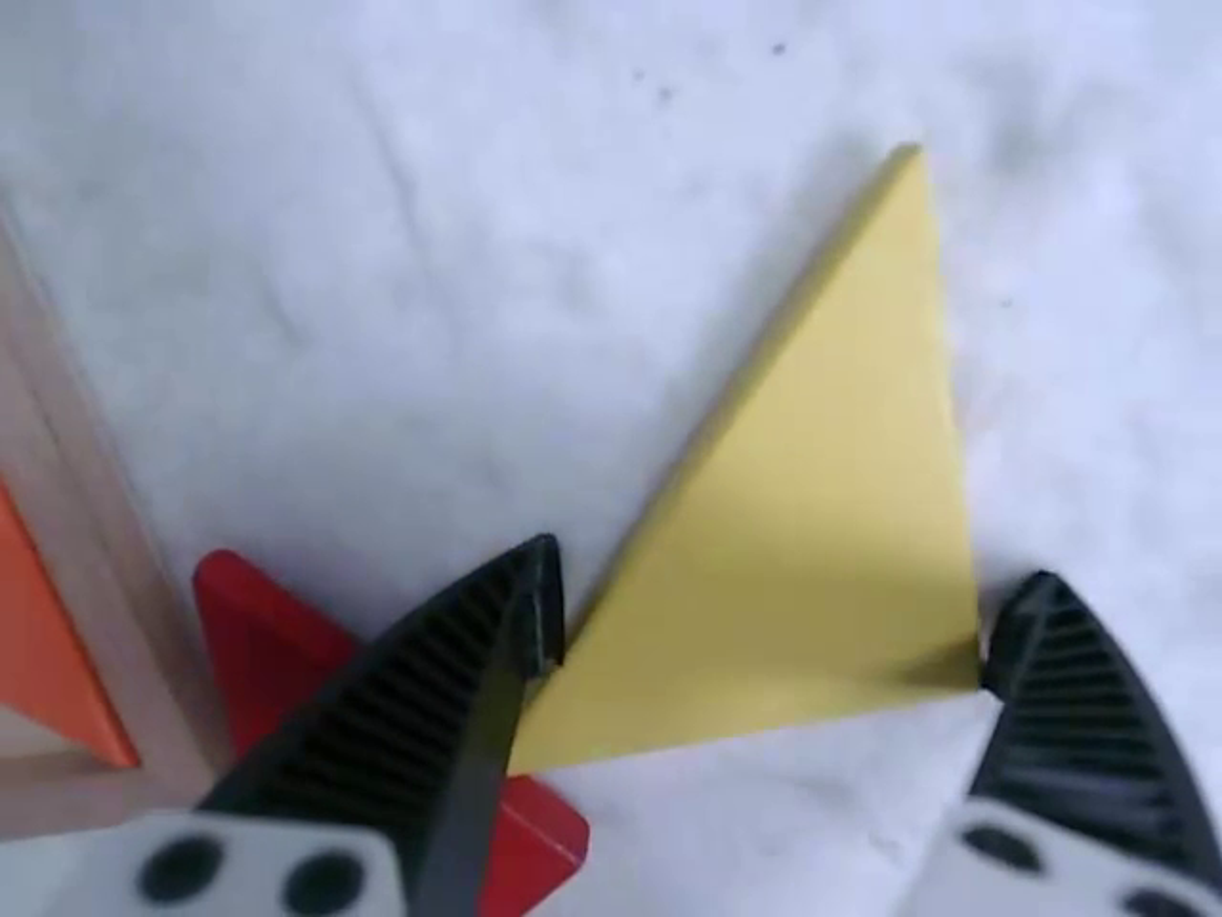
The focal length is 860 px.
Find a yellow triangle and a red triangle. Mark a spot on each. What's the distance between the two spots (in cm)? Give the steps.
Yellow triangle: at (791, 587), depth ≈ 11.2 cm
Red triangle: at (273, 650), depth ≈ 11.9 cm
Offset across the image ≈ 7.0 cm
Depth offset = 11.9 − 11.2 = 0.7 cm
Distance = √(offset across the image² + depth offset²) = √(7.0² + 0.7²) = 7.0 cm
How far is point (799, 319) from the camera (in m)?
0.100
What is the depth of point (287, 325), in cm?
11.0
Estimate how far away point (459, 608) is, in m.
0.108
